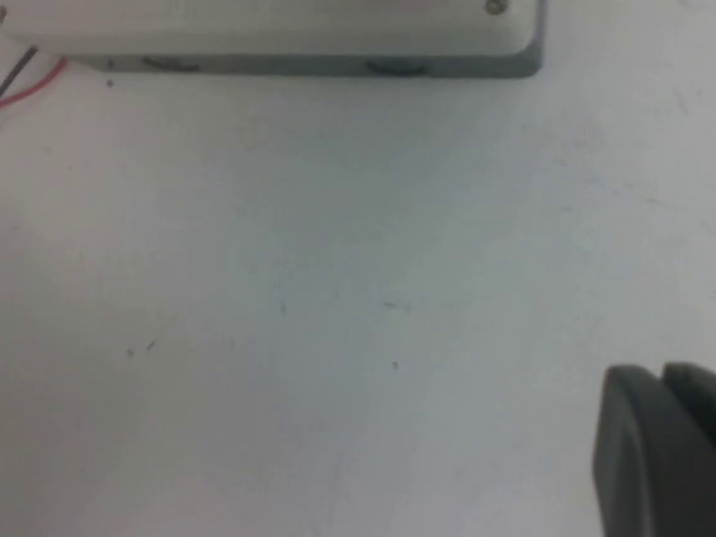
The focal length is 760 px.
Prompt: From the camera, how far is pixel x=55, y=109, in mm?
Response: 370

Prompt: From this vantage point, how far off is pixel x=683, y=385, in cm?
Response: 9.9

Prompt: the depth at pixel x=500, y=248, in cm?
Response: 29.4

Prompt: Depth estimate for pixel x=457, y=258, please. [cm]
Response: 30.0

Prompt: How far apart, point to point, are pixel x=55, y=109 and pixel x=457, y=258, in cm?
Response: 20.9

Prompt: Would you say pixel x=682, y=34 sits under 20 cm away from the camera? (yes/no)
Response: No

